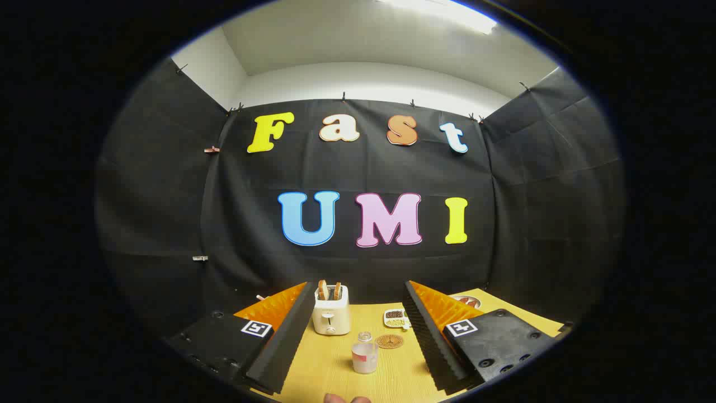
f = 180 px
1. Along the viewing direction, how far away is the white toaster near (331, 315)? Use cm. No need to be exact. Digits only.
45
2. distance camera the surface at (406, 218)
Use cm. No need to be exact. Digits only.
93
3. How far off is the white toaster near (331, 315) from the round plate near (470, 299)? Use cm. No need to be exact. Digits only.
61
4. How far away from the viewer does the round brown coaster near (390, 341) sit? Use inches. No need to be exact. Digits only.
16
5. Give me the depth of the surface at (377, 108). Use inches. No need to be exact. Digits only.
42
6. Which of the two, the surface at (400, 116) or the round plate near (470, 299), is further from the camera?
surface at (400, 116)
